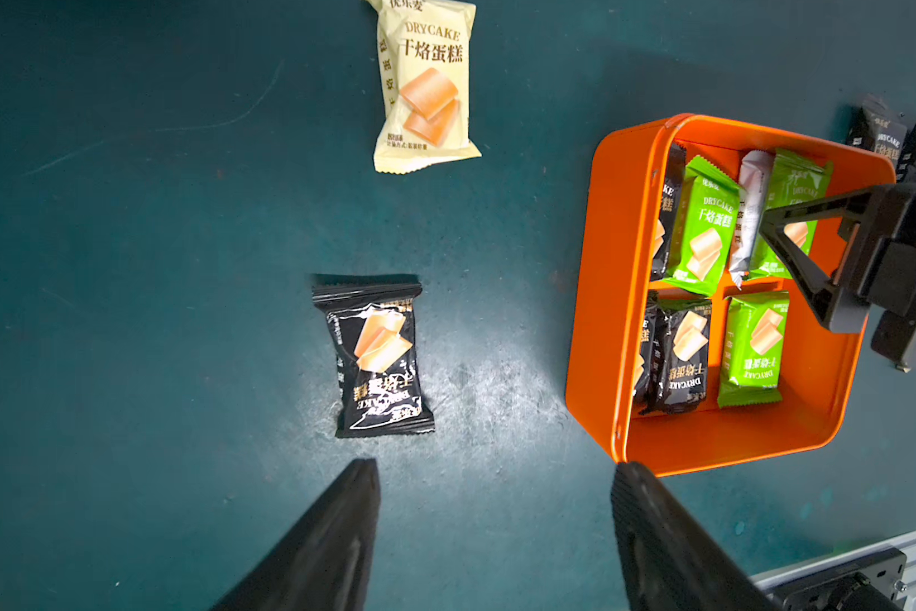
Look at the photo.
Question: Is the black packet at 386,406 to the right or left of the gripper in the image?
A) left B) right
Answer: A

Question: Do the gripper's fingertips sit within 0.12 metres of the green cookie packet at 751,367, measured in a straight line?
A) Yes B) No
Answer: B

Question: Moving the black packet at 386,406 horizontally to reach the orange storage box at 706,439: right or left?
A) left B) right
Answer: B

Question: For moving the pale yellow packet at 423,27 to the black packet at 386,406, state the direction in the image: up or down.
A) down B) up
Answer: A

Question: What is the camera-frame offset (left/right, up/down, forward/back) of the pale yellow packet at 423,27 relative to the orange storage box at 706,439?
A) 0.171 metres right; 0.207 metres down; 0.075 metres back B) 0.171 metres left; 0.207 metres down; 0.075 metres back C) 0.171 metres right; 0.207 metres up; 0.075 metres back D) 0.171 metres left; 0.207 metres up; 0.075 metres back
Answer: D

